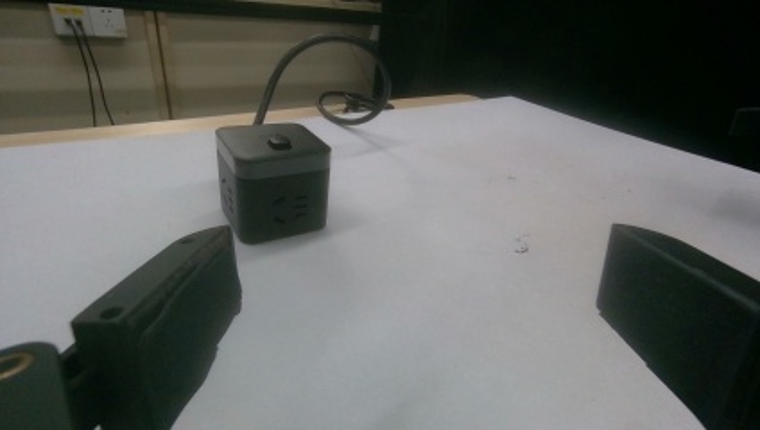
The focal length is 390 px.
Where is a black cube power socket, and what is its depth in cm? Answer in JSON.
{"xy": [273, 156], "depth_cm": 22.2}
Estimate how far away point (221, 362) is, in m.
0.17
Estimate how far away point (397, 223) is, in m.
0.29
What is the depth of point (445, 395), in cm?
16.8
